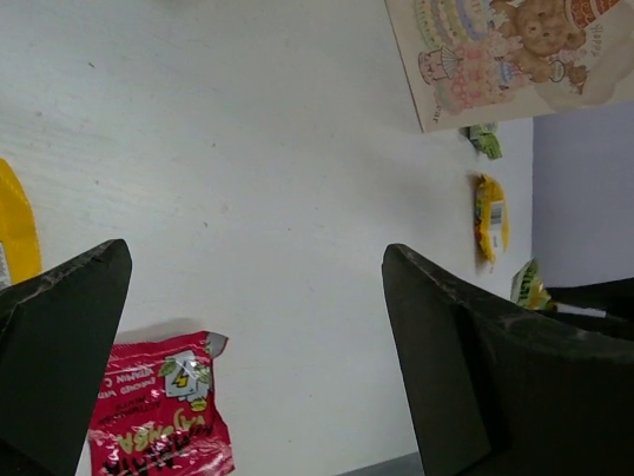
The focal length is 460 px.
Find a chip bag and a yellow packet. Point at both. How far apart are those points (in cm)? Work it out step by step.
Chip bag: pixel (157, 424), depth ≈ 27.6 cm
Yellow packet: pixel (493, 222), depth ≈ 60.4 cm
Difference across the image ≈ 37.6 cm
Depth difference = 60.4 - 27.6 = 32.8 cm
Straight-line distance = sqrt(difference across the image^2 + depth difference^2) = sqrt(37.6^2 + 32.8^2) = 49.9 cm
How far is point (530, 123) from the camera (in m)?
0.803
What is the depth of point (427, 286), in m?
0.106
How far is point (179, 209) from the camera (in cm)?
30.2
